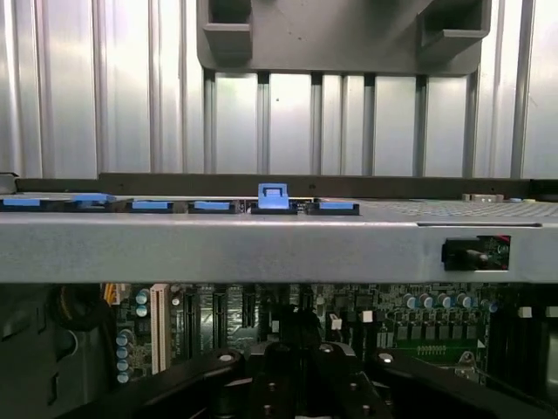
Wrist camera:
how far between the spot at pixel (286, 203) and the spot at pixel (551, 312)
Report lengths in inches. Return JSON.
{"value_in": 9.3}
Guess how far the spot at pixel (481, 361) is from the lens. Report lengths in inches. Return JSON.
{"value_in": 10.1}
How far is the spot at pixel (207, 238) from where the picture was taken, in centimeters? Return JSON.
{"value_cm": 9.1}
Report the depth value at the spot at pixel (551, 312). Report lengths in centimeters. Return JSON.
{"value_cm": 23.9}
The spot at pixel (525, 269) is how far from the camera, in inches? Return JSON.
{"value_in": 3.8}
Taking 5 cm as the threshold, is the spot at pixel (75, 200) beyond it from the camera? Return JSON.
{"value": true}
